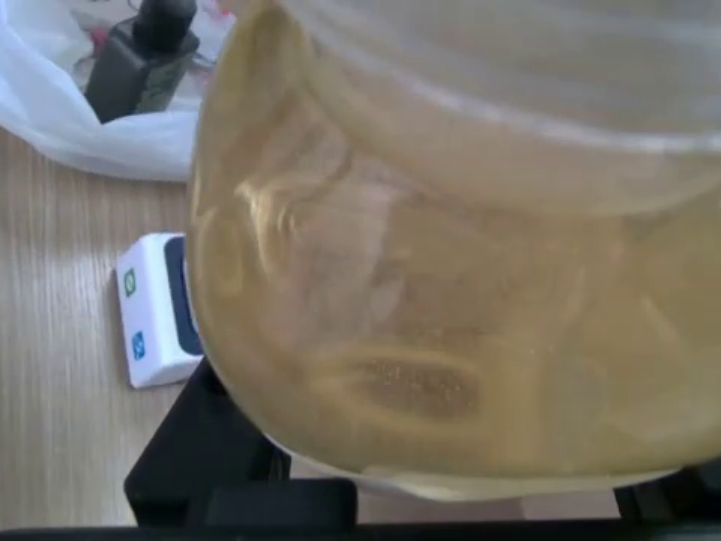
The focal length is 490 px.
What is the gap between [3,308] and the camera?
317mm

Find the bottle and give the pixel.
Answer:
(512, 257)

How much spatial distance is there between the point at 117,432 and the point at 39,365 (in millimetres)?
63

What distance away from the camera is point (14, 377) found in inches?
12.03

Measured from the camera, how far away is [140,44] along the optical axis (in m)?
0.347

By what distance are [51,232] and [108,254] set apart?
3.8 centimetres

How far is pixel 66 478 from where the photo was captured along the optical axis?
0.983 feet

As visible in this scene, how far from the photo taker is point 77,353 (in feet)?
1.087

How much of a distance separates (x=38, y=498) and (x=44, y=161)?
0.232 metres

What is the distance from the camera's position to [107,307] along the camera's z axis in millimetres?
355

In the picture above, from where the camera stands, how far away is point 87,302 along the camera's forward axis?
34.8cm

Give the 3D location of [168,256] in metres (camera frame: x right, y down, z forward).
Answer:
(-0.129, -0.009, 0.338)

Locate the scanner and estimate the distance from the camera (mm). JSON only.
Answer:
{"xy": [156, 307], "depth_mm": 318}

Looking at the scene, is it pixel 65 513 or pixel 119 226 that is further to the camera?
pixel 119 226

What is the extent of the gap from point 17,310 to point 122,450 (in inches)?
4.38

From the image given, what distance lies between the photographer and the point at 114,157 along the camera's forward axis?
0.338m

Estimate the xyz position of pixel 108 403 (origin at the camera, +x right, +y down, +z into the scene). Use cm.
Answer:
(-16.5, 8.8, 33.0)
